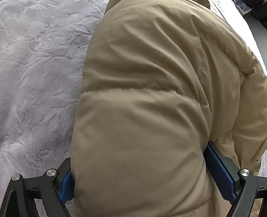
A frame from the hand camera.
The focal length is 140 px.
Depth check: which is nearer the camera, the spot at pixel column 131, row 69 or the spot at pixel column 56, row 93?
The spot at pixel column 131, row 69
Depth check: which is nearer the camera, the spot at pixel column 69, row 2 or the puffy tan jacket near column 158, row 88?
The puffy tan jacket near column 158, row 88
Depth check: which is nearer the camera, the spot at pixel column 122, row 188 or the spot at pixel column 34, row 71?
The spot at pixel column 122, row 188
